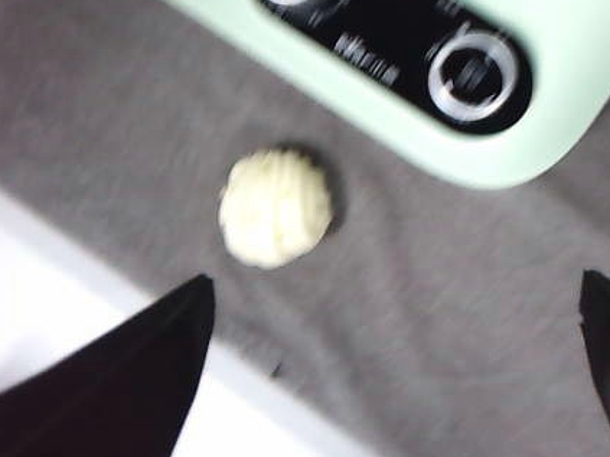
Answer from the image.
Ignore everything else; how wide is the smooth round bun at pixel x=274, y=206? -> 53 millimeters
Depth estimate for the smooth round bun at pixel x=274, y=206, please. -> 305 millimeters
